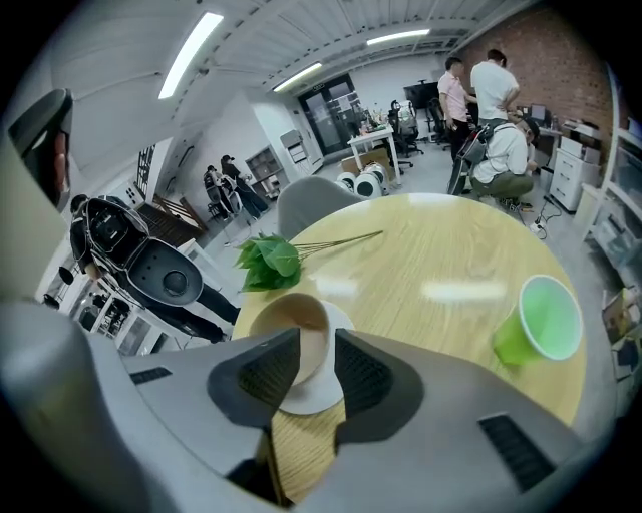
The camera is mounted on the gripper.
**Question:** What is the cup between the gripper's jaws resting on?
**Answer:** A white saucer

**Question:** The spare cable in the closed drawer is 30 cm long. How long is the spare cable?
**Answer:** The spare cable is 30 cm long.

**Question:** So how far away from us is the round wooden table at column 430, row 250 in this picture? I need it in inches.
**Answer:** 8.5

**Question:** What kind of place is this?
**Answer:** It is an indoor office or workshop space with several people in it.

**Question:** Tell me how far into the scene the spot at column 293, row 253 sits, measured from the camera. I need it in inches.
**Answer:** 11.1

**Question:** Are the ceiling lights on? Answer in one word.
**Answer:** Yes

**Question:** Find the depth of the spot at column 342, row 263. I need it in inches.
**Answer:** 11.1

